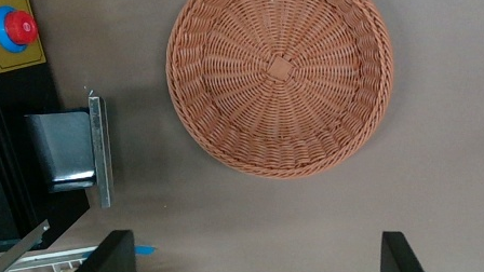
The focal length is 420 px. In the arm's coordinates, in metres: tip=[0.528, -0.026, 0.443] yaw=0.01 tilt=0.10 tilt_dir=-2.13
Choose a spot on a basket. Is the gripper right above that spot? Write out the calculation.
Basket: at (281, 52)
Going straight down, the gripper lands at: (298, 64)
Offset right in the image ≈ -0.023 m
Offset up in the image ≈ 0.017 m
Image right, in the arm's axes = (cos(yaw), sin(yaw)) = (cos(0.01), sin(0.01)) = (1.000, 0.010)
Image up, in the arm's axes = (-sin(yaw), cos(yaw)) = (-0.010, 1.000)
Move = offset right · image right + offset up · image up = -0.023 · (1.000, 0.010) + 0.017 · (-0.010, 1.000) = (-0.023, 0.017) m
Target = tip + move = (0.528, -0.026) + (-0.023, 0.017) = (0.505, -0.009) m
Length of the move = √((-0.023)² + 0.017²) = 0.029 m
Lined up (within 0.02 m)? 0.029 ≥ 0.02, so no
